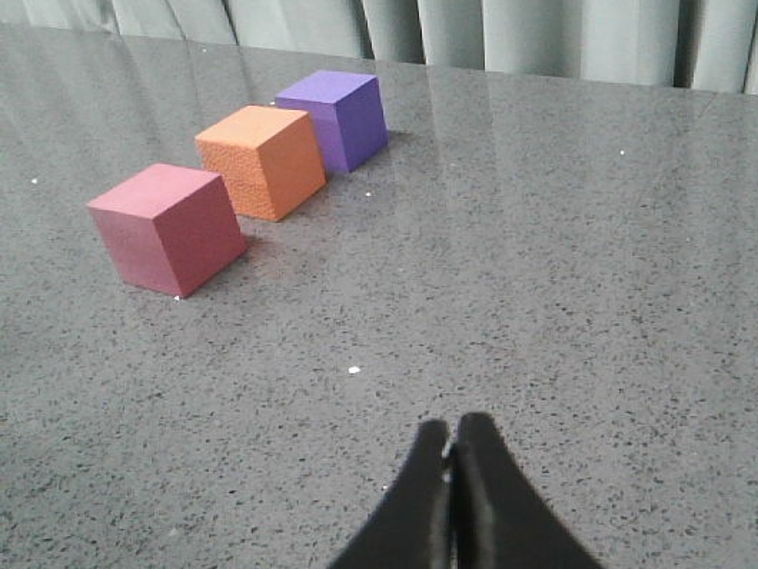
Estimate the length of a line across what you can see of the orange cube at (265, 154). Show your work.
Actual span ≈ 8.5 cm
Edges: (239, 110), (295, 206)
Apparent span = √((295 - 239)² + (206 - 110)²) = 111 px
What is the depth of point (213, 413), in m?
0.36
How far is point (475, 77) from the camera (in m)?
0.71
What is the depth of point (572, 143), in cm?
56.6
